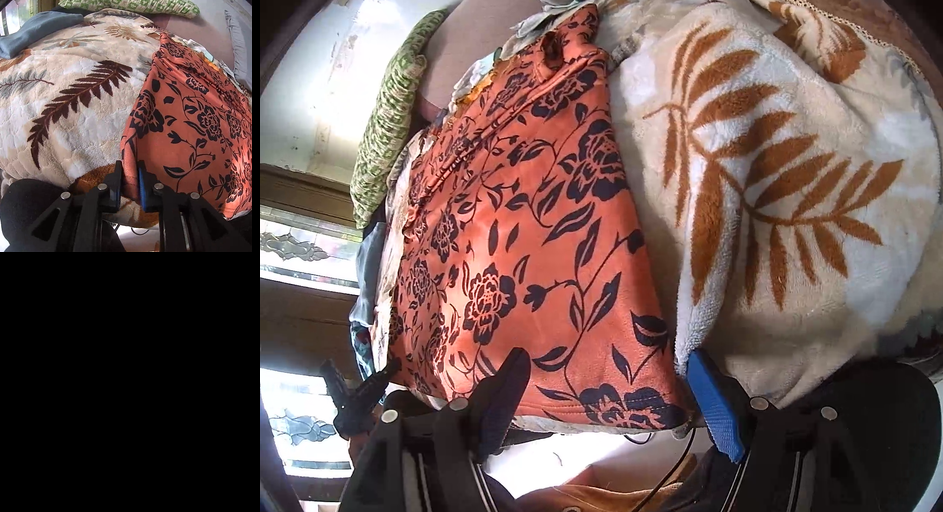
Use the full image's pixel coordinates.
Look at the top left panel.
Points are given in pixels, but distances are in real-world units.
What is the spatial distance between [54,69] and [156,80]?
0.180 metres

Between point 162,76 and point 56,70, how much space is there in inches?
7.57

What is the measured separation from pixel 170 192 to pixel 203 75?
0.327 metres

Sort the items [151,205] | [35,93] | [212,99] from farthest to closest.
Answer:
[212,99] → [35,93] → [151,205]

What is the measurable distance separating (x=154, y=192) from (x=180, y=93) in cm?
17.6

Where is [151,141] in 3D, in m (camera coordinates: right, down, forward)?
(0.031, 0.019, 0.141)

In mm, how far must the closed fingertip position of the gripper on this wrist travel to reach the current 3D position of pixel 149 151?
29

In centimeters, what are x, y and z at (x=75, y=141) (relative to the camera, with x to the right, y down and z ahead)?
(-5.8, 1.7, 12.6)

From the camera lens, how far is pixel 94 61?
0.612 ft

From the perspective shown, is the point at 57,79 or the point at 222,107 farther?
the point at 222,107

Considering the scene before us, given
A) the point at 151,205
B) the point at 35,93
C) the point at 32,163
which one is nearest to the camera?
the point at 151,205

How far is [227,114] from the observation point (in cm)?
21.3

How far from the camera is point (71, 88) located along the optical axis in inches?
6.03

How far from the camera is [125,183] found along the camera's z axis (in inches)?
3.72

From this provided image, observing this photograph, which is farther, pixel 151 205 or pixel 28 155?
pixel 28 155

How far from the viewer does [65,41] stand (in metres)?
0.229

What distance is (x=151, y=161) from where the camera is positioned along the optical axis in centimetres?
13.1

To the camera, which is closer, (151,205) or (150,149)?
(151,205)

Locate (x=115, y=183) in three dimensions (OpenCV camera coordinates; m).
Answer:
(-0.008, 0.042, 0.080)

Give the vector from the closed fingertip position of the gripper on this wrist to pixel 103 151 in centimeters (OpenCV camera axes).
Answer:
(-2.8, -1.3, 0.3)

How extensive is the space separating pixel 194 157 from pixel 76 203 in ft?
0.513

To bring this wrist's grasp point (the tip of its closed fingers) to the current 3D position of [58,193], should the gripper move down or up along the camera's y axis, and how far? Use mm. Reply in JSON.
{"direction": "down", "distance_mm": 28}

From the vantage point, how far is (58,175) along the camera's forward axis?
0.363ft

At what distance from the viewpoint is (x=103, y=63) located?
0.623 feet

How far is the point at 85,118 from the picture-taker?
14.0 cm

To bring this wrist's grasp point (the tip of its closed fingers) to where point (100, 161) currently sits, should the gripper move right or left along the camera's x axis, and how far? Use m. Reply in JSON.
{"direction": "left", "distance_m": 0.032}

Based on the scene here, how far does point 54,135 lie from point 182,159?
0.162 meters
